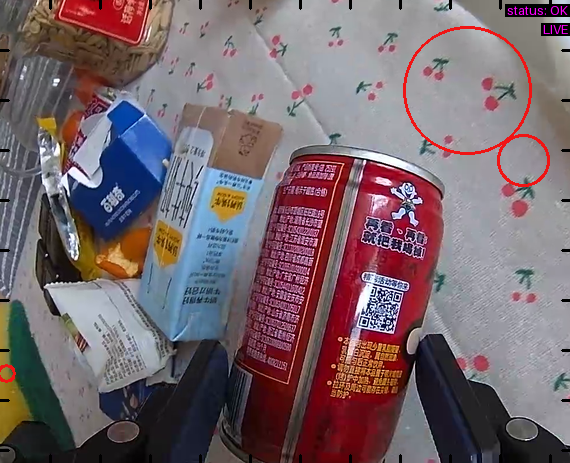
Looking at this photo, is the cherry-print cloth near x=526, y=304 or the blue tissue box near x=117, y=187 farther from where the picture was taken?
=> the blue tissue box
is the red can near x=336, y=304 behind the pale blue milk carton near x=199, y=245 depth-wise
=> no
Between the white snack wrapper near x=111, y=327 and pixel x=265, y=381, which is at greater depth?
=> the white snack wrapper near x=111, y=327
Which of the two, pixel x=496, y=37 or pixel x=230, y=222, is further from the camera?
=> pixel x=230, y=222
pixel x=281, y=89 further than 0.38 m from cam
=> no
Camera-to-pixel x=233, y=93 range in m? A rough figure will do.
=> about 0.24 m
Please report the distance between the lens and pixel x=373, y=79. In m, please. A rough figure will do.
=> about 0.18 m
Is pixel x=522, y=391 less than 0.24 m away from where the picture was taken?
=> yes
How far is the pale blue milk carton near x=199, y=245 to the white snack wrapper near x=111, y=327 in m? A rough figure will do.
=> about 0.09 m
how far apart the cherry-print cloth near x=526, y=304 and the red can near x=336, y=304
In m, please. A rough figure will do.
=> about 0.08 m
